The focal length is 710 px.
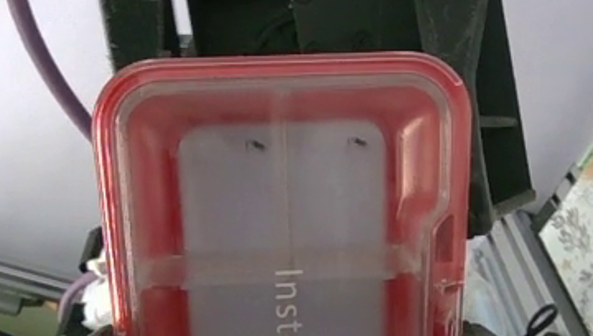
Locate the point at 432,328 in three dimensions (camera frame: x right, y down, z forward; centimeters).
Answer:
(2.6, 3.1, 13.5)

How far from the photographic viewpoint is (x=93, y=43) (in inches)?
29.46

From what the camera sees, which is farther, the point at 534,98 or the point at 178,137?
the point at 534,98

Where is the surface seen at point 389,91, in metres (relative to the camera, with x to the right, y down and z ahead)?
(0.017, -0.014, 0.131)

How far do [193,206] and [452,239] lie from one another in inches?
1.92

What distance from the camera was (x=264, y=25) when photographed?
0.241 metres

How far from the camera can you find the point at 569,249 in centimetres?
71.7

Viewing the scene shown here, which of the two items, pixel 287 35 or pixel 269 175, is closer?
pixel 269 175

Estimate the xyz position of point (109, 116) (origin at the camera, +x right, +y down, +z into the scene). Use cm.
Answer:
(-3.2, -0.9, 12.5)

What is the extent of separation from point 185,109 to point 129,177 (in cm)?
1.6

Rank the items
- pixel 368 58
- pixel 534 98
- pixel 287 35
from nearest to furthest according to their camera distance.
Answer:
1. pixel 368 58
2. pixel 287 35
3. pixel 534 98

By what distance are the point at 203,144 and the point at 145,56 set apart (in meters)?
0.080

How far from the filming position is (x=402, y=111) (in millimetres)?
133

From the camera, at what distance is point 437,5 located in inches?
7.31

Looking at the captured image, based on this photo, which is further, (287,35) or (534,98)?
(534,98)

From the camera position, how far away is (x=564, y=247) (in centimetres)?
72.7

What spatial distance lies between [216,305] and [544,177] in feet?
2.532

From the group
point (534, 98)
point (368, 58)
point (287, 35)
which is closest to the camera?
point (368, 58)

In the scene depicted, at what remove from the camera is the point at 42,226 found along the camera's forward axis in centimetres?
86.3

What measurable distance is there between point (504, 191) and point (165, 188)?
10.9cm

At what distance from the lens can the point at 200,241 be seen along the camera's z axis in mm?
135

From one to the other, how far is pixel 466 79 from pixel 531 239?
2.219ft

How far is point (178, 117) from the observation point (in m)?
0.131
